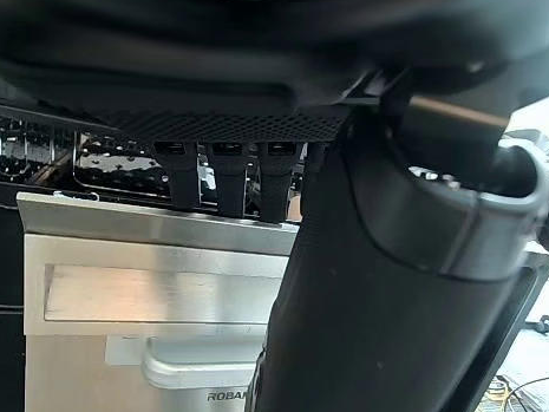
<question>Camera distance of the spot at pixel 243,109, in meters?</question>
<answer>0.068 m</answer>
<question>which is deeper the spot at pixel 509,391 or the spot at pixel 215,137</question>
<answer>the spot at pixel 509,391</answer>
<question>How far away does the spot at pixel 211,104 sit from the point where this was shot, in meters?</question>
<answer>0.066 m</answer>
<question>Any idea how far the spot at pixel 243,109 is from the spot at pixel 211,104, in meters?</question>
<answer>0.006 m</answer>
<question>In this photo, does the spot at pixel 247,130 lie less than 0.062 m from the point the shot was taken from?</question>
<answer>no</answer>
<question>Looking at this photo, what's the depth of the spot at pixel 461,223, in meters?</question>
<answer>0.061 m</answer>
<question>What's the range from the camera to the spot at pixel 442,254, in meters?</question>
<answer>0.064 m</answer>
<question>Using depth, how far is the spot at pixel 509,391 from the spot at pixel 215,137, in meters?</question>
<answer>1.331 m</answer>
